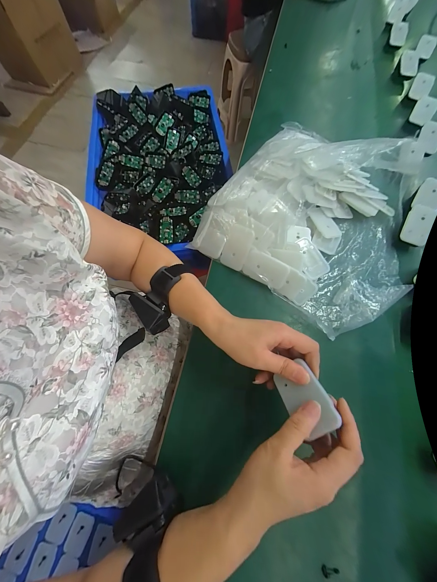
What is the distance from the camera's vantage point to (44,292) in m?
0.184

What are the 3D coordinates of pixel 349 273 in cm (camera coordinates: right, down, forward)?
(21.4, -2.8, 34.7)

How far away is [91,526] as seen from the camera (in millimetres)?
463

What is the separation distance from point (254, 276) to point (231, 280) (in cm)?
4.1

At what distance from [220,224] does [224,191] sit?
0.068 m

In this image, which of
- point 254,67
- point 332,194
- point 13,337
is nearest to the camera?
point 13,337

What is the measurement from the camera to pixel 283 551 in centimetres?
23.5

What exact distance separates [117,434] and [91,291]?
0.641 ft

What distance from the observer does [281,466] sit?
18.2 centimetres

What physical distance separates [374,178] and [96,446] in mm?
597

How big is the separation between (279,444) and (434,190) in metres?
0.489

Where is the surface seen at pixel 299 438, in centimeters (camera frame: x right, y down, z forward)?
(7.3, 13.2, 18.9)

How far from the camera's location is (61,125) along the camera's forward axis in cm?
161.0

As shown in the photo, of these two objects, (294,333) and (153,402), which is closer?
(294,333)

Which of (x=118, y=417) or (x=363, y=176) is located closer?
(x=118, y=417)

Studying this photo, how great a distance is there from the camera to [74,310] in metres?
0.206

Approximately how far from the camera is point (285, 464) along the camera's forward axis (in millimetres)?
183

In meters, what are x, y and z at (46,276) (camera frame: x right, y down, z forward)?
(-0.146, -0.012, 0.180)

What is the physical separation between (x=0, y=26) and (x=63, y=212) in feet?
6.456

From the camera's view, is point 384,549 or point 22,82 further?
point 22,82

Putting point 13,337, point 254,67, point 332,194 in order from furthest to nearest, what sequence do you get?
point 254,67
point 332,194
point 13,337

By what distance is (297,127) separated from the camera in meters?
0.431

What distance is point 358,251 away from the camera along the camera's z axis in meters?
0.364
